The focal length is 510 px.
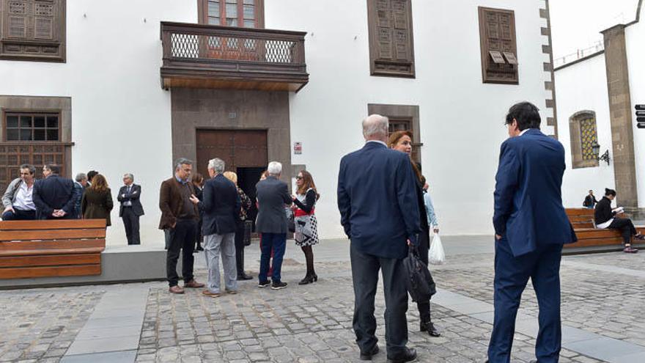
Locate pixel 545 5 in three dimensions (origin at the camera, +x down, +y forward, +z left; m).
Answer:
(-6.10, 17.52, -7.73)

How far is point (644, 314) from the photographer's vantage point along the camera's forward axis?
205 inches

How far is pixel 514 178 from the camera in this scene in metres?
3.44

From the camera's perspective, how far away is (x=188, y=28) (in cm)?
1293

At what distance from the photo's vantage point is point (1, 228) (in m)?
7.43

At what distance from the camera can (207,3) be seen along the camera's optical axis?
14.0 meters

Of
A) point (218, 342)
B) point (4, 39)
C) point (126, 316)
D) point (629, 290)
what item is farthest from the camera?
point (4, 39)

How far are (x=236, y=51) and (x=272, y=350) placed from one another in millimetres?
10593

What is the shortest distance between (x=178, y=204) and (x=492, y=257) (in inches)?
254

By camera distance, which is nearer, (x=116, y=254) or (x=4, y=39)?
(x=116, y=254)

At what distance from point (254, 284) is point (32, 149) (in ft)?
27.4

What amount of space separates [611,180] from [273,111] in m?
19.0

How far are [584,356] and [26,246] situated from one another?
7301 millimetres

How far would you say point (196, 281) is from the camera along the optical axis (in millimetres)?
7645

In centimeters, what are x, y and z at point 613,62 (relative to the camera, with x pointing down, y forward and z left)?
(-572, 2433, -1402)

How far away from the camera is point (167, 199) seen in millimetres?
6773

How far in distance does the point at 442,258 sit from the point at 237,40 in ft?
29.8

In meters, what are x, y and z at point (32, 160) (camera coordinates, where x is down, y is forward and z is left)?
(-0.51, 12.48, 7.16)

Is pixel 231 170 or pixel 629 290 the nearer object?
pixel 629 290

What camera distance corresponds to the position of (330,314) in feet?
17.8

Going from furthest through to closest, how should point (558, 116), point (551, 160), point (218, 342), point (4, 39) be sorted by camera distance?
1. point (558, 116)
2. point (4, 39)
3. point (218, 342)
4. point (551, 160)

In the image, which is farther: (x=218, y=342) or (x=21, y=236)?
(x=21, y=236)

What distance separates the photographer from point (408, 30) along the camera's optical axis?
15.7m
